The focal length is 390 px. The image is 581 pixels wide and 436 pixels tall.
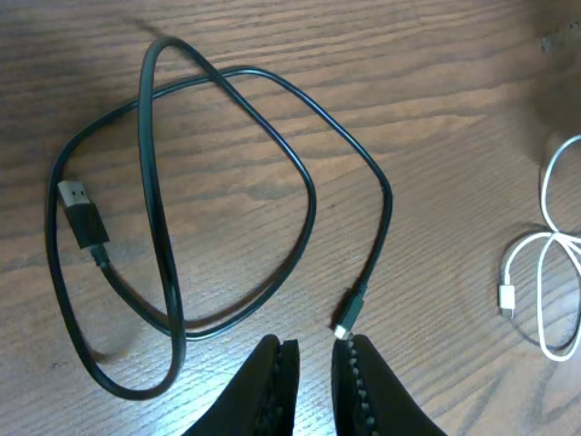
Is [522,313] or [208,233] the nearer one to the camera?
[208,233]

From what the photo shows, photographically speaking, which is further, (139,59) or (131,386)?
(139,59)

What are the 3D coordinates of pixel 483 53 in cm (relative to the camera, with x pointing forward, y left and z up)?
(31.4, -16.0, 13.6)

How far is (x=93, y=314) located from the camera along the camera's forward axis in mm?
196

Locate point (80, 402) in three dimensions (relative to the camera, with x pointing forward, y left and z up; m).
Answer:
(0.189, 0.098, -0.087)

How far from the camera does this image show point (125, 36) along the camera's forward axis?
0.719 feet

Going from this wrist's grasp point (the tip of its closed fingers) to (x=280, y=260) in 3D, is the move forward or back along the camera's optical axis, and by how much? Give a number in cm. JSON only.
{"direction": "forward", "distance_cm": 13.6}

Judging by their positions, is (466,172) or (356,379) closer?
(356,379)

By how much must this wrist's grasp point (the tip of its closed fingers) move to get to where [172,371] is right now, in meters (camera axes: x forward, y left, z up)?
(0.105, 0.064, -0.043)

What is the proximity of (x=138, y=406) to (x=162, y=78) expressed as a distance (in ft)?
0.56

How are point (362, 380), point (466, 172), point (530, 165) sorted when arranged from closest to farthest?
point (362, 380) < point (466, 172) < point (530, 165)

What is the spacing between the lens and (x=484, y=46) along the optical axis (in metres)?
0.32

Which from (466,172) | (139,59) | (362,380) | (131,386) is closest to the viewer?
(362,380)

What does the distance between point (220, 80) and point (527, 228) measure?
0.26 metres

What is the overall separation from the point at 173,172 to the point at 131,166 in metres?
0.02

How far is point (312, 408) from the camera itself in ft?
0.74

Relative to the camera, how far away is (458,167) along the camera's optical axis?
28.8cm

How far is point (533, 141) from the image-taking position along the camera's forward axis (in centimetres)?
32.1

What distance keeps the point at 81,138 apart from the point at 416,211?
207mm

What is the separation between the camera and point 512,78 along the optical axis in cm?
32.3

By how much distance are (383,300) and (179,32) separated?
204mm

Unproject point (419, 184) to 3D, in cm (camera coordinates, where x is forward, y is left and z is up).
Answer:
(27.4, -9.2, 2.4)

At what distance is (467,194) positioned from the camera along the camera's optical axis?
11.35 inches

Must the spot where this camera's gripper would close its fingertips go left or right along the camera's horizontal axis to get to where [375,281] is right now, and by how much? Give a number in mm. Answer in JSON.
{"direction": "right", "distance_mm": 50}

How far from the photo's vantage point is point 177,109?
22.3 centimetres

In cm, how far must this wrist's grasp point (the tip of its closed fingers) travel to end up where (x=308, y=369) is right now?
14.4

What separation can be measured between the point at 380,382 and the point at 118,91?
0.20m
